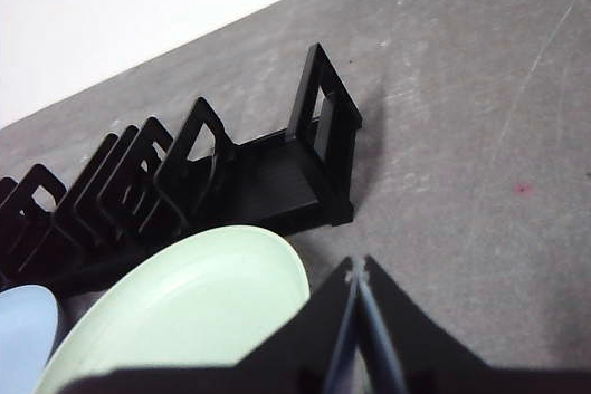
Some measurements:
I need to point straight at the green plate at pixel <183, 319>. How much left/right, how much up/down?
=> Left by 0.106 m, then down by 0.123 m
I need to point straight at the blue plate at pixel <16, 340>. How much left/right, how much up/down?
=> Left by 0.272 m, then down by 0.198 m
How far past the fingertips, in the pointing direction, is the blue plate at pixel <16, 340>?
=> 0.211 m
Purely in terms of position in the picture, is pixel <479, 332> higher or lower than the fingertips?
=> Lower
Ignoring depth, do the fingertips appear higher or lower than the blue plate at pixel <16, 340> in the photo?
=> Higher
